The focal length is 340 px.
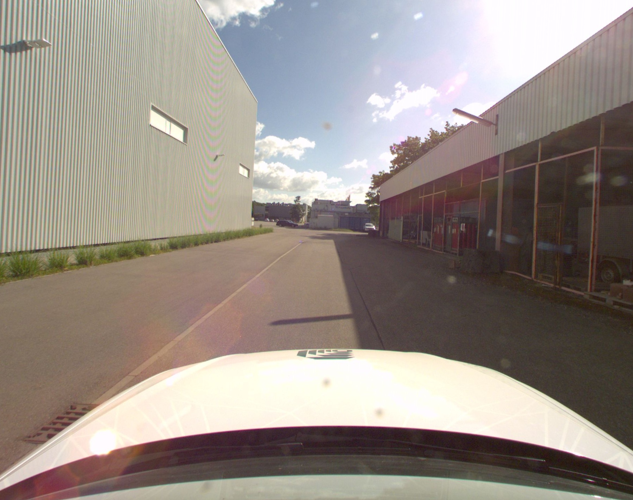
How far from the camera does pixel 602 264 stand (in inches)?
353

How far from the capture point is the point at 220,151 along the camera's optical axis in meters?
26.0

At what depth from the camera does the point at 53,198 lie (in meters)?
10.7

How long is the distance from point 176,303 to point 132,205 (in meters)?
10.8

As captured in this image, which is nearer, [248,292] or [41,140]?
[248,292]

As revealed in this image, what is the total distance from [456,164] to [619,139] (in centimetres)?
603

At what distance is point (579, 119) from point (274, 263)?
9.61 metres

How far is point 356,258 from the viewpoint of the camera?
572 inches

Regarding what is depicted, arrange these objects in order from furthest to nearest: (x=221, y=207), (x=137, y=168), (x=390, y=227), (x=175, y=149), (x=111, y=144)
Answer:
(x=390, y=227) → (x=221, y=207) → (x=175, y=149) → (x=137, y=168) → (x=111, y=144)

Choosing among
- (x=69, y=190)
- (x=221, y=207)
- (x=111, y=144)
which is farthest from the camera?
(x=221, y=207)

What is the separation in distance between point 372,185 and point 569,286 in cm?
4038

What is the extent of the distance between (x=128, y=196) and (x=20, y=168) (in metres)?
5.16

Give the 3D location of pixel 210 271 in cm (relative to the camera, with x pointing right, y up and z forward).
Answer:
(-304, -57, 980)

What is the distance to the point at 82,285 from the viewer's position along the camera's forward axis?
702cm

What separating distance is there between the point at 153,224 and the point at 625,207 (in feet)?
59.3

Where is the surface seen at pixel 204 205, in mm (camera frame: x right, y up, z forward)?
(-7842, 3104, 23605)

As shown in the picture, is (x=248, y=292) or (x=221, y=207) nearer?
(x=248, y=292)

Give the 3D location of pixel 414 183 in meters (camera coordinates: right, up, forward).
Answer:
(6.48, 4.37, 22.08)

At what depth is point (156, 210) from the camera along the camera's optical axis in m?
17.1

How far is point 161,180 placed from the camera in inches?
683

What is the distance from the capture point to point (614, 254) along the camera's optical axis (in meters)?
8.67

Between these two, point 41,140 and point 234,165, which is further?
point 234,165

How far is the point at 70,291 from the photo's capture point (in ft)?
21.1
